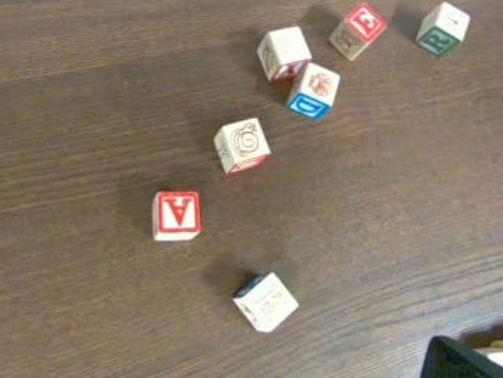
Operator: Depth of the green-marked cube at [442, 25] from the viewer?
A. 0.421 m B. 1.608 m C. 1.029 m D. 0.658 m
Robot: A
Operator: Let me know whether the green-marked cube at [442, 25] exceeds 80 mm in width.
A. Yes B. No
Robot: B
